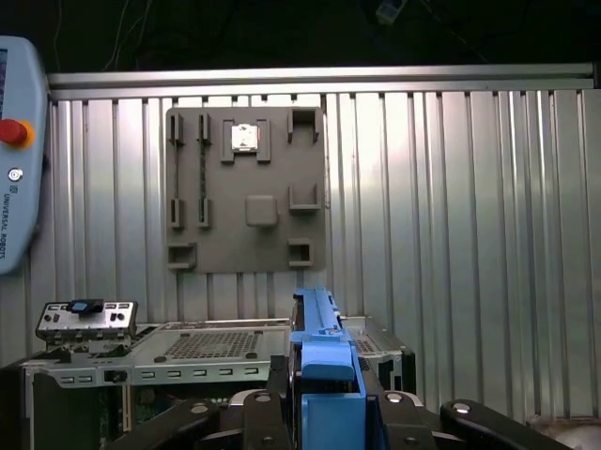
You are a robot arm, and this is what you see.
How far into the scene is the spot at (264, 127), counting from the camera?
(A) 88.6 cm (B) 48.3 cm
(B) 48.3 cm
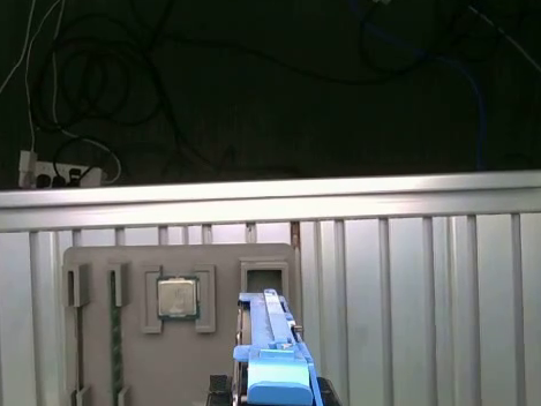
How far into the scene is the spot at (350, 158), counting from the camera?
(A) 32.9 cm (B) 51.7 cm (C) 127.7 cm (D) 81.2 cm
(C) 127.7 cm
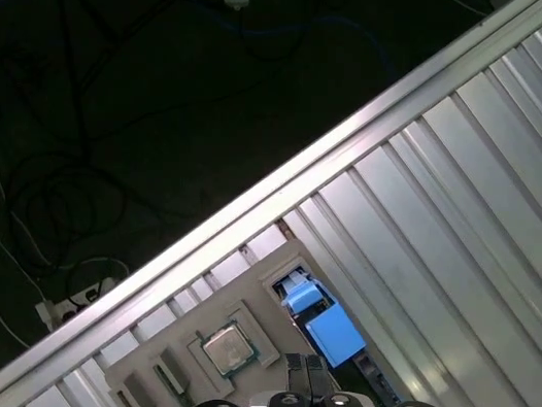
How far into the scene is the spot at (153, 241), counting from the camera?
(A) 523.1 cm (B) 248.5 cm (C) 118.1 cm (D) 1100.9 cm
(C) 118.1 cm
